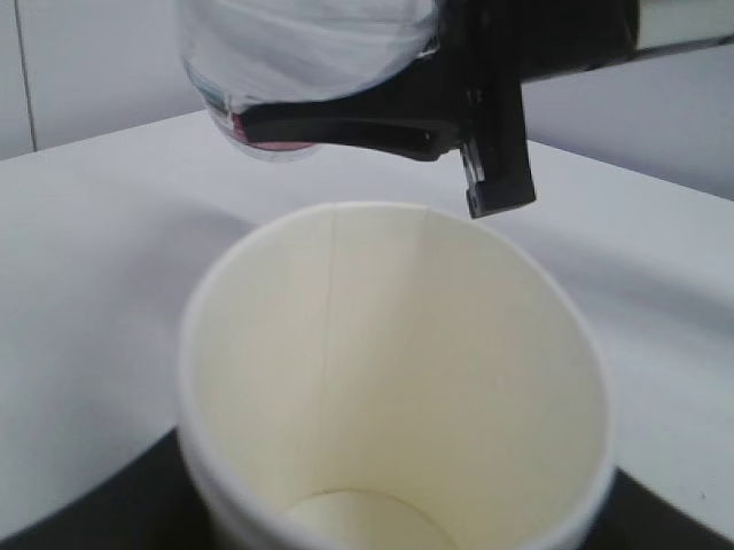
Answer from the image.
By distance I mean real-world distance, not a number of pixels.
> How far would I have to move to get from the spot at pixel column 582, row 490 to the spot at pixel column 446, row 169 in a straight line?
About 0.441 m, straight-line.
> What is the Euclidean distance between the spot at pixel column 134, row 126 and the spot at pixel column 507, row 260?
It comes to 0.448 m.
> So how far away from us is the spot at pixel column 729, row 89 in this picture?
Roughly 0.527 m from the viewpoint.
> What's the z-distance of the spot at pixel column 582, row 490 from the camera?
The spot at pixel column 582, row 490 sits about 0.078 m away.
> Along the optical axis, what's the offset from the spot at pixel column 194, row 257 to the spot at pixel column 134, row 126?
Around 0.173 m, I think.
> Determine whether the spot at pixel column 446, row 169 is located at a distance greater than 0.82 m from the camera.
No
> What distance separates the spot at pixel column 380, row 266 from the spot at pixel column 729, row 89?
Looks like 0.546 m.
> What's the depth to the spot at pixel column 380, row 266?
Close to 0.124 m.
